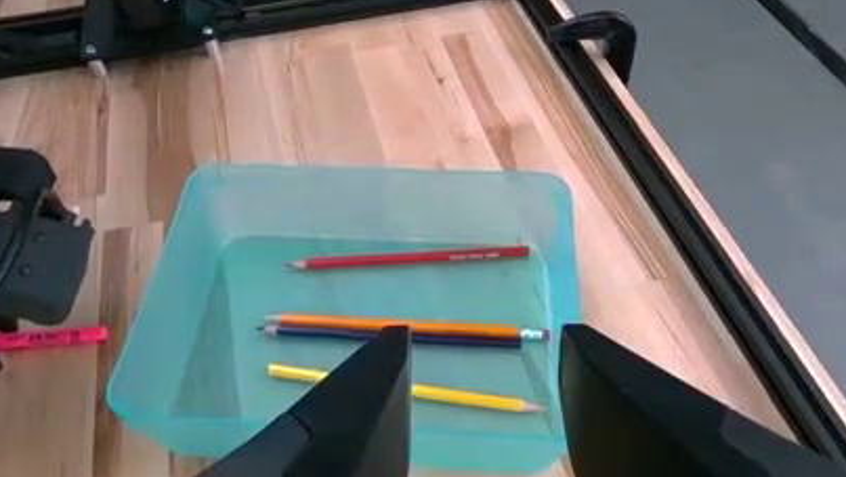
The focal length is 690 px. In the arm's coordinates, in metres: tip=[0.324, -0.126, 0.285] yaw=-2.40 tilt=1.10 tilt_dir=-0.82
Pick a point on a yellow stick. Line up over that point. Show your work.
Yellow stick: pixel (473, 400)
Spot straight below the gripper: below the picture
Error right in the picture ~ 0.014 m
Error up in the picture ~ 0.151 m
Picture right, in the arm's axes = (cos(yaw), sin(yaw)) = (cos(-2.40), sin(-2.40)) = (-0.737, -0.675)
Picture up, in the arm's axes = (-sin(yaw), cos(yaw)) = (0.675, -0.737)
Move = error right * picture right + error up * picture up = 0.014 * (-0.737, -0.675) + 0.151 * (0.675, -0.737) = (0.092, -0.121) m
New position = tip + move = (0.324, -0.126) + (0.092, -0.121) = (0.416, -0.247) m
Length of the move = sqrt(0.092**2 + (-0.121)**2) = 0.152 m
Already lined up (within 0.02 m)? 0.152 >= 0.02, so no
